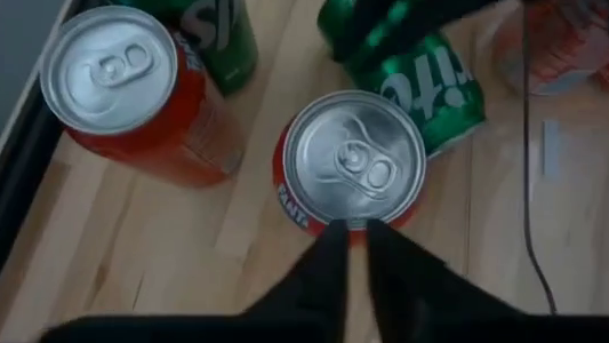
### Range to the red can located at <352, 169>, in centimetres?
13.8

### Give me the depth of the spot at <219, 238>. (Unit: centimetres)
25.4

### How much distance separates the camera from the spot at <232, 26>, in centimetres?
20.7

